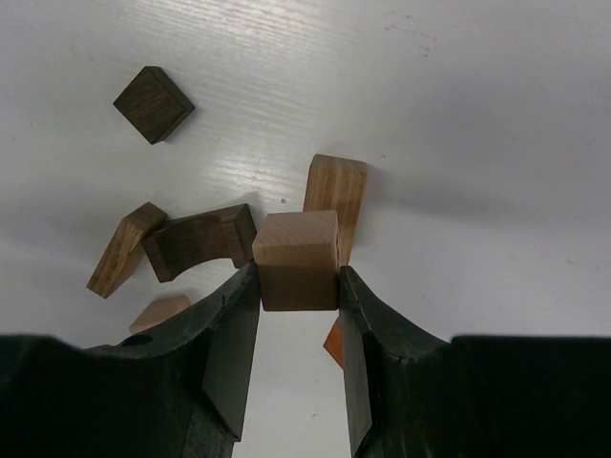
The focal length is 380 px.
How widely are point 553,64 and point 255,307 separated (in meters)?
0.189

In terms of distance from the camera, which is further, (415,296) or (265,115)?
(415,296)

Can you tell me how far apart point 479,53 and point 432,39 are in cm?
2.5

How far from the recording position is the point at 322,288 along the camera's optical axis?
139 millimetres

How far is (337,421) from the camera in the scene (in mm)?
297

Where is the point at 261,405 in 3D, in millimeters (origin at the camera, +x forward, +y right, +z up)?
(298, -41, -143)

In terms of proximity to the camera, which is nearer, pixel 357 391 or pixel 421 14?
pixel 357 391

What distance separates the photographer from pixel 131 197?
0.239m

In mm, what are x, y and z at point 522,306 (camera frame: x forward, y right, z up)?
(243, 137, -52)

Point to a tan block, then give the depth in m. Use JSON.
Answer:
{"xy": [335, 195], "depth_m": 0.195}

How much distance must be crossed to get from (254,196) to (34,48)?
0.147 meters

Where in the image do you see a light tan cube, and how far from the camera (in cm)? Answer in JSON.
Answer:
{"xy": [298, 250], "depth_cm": 13.2}

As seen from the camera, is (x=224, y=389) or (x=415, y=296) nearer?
(x=224, y=389)

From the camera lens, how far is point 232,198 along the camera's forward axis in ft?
0.764

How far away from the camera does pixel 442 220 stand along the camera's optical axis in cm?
22.6

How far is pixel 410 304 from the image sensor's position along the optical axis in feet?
0.820

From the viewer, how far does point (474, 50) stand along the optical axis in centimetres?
18.9

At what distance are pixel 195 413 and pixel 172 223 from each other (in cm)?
17.7

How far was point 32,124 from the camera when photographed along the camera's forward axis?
22.6 centimetres
